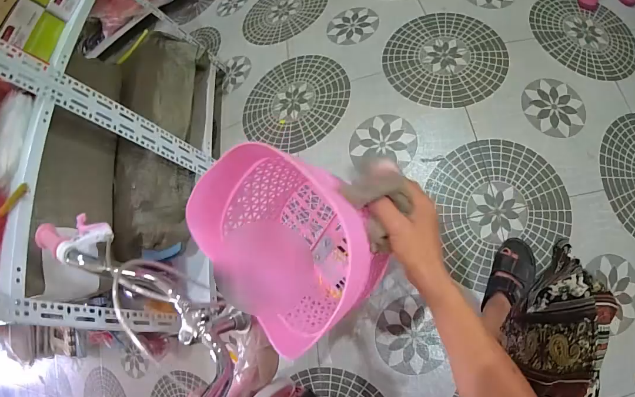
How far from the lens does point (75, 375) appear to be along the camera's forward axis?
4.126ft

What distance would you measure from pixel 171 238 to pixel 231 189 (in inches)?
19.99

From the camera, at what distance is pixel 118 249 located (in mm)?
820

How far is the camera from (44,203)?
73.2 cm

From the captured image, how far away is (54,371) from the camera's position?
1.361 meters

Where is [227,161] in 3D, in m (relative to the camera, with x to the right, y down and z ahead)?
(-0.110, -0.048, 0.439)

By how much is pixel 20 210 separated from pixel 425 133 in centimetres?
95.5

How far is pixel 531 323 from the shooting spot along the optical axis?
0.346m

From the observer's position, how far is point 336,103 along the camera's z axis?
1097 mm

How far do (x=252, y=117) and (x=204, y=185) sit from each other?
0.812m

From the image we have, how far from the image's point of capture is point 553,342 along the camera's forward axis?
306 mm

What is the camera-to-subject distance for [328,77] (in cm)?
113.7

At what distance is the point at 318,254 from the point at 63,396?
5.611 feet

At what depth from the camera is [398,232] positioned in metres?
0.364

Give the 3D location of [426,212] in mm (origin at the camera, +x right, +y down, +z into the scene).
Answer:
(118, 13, 382)

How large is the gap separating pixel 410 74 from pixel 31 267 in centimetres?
112.8

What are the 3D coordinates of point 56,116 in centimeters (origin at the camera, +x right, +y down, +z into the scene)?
(-74.6, -27.1, 83.1)

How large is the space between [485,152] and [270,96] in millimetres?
727
